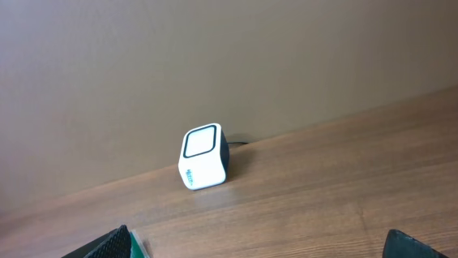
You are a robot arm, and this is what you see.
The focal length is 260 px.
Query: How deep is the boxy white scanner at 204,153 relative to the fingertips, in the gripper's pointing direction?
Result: About 15.1 inches along the axis.
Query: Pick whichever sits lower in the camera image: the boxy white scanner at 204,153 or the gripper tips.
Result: The gripper tips are lower in the camera image.
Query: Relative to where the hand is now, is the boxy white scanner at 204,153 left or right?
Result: Hmm, left.
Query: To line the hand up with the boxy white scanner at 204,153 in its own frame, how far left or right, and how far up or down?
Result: It's 4.1 inches to the left and 6.1 inches down.
